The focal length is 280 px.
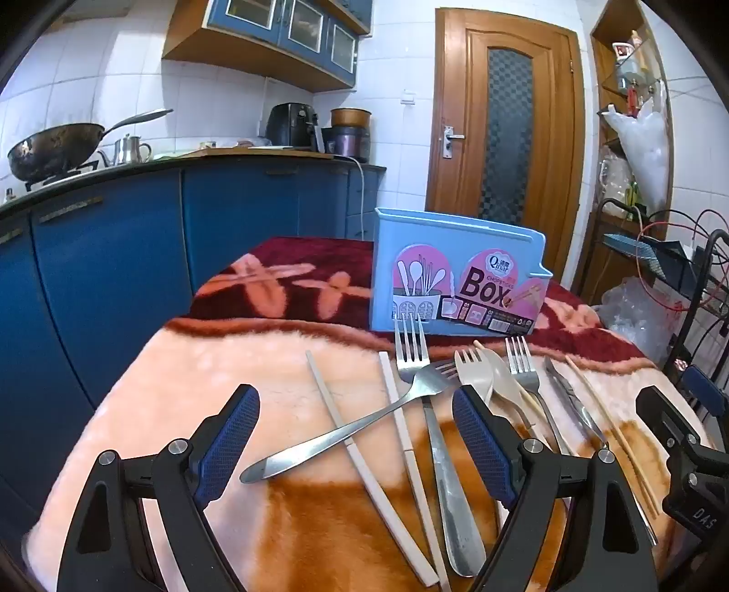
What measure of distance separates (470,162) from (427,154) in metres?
0.261

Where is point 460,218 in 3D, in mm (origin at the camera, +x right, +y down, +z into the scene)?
(108, -98, 272)

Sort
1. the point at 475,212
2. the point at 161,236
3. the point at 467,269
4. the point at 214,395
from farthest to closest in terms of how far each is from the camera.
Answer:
the point at 475,212
the point at 161,236
the point at 467,269
the point at 214,395

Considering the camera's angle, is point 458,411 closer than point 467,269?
Yes

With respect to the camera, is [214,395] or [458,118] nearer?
[214,395]

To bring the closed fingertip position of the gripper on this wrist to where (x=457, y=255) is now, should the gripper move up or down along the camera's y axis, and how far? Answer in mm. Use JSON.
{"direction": "up", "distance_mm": 83}

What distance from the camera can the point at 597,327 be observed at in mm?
305

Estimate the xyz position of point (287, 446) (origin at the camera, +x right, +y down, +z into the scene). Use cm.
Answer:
(-4.0, 7.5, 14.1)

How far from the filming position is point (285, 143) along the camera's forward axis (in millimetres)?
1047

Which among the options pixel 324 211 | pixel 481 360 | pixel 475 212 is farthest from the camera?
pixel 475 212

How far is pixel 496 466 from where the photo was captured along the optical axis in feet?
0.219

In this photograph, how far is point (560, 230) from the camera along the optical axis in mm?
1183

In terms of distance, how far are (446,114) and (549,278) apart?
1356 millimetres

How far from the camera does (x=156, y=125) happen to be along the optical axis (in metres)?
0.696

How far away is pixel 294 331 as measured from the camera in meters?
0.238

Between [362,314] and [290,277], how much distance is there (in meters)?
0.124

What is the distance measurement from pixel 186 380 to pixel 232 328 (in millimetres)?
73

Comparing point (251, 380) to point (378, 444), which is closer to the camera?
point (378, 444)

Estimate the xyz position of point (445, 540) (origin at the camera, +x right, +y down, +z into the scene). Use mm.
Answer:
(40, 105, 93)

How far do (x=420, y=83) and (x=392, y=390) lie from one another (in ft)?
5.560

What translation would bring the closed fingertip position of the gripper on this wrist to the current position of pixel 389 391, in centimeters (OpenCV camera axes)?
(2.1, 1.8, 5.1)

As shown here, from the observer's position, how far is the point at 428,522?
103 millimetres

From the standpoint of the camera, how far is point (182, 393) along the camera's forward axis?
0.164m

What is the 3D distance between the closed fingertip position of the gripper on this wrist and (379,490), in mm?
55

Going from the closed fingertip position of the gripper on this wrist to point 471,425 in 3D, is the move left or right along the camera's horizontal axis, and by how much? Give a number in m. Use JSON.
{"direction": "right", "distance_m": 0.041}

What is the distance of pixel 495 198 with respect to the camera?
1.265 meters

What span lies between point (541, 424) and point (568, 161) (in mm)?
1557
